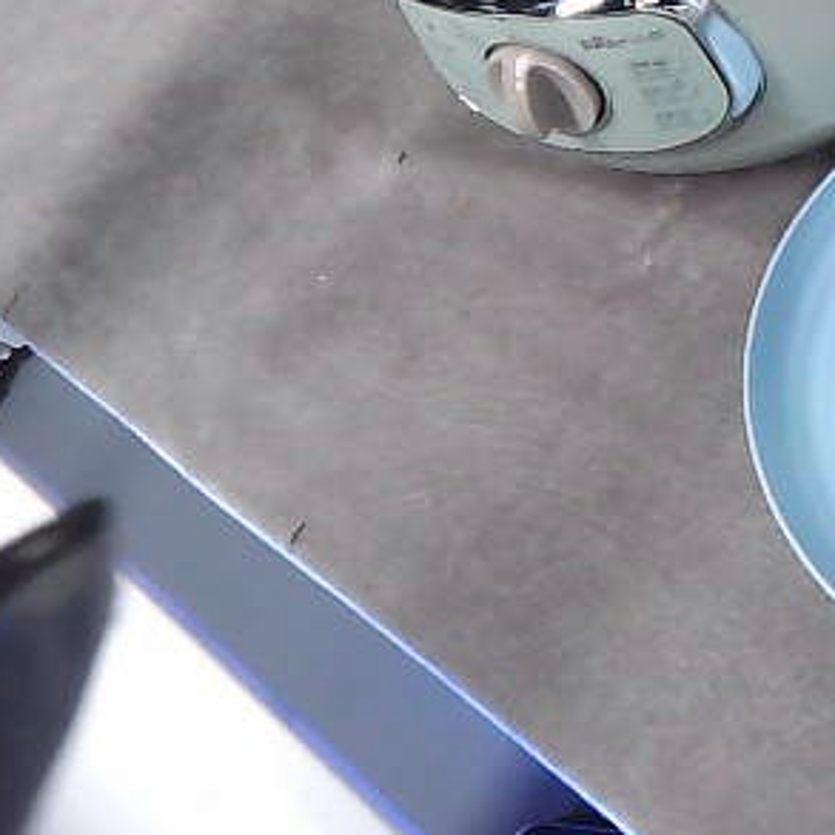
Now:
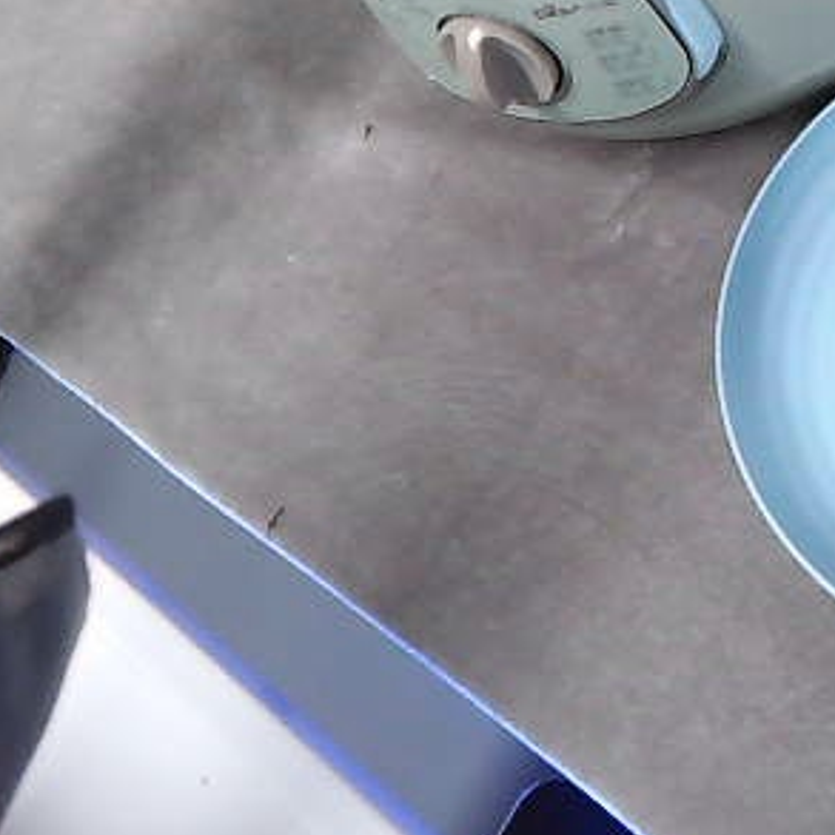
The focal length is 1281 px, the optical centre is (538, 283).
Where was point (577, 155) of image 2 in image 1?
[606, 187]
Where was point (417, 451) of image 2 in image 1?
[441, 471]
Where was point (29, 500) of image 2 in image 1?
[45, 505]
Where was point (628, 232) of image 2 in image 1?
[656, 263]
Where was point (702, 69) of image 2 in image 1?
[741, 106]
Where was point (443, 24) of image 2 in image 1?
[491, 51]
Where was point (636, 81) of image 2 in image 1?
[677, 114]
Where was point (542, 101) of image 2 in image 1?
[583, 130]
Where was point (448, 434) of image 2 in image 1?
[473, 455]
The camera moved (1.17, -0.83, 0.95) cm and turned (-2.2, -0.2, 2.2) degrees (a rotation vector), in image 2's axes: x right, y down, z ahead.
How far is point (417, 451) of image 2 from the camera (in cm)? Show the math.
In image 1: (441, 471)
Lens distortion: small
With the camera's turn undone = (441, 471) rotated by (2.2, 0.2, -2.2) degrees = (452, 424)
Parallax in x = 452 - 417 = 35 px
Pixels from centre = 452 - 538 = -86 px
Depth = (focal length · move right - pixels from centre · move ahead) / parallax = (1281 · 1.17 - (-86) · 0.95) / 35 = (1498.77 - (-81.7)) / 35 = 1580.47 / 35 = 45.2 cm
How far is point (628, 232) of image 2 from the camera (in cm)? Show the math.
In image 1: (656, 263)
Lens distortion: small
With the camera's turn undone = (656, 263) rotated by (2.2, 0.2, -2.2) degrees = (659, 209)
Parallax in x = 659 - 628 = 31 px
Pixels from centre = 659 - 538 = 121 px
Depth = (focal length · move right - pixels from centre · move ahead) / parallax = (1281 · 1.17 - 121 · 0.95) / 31 = (1498.77 - 114.95) / 31 = 1383.82 / 31 = 44.6 cm
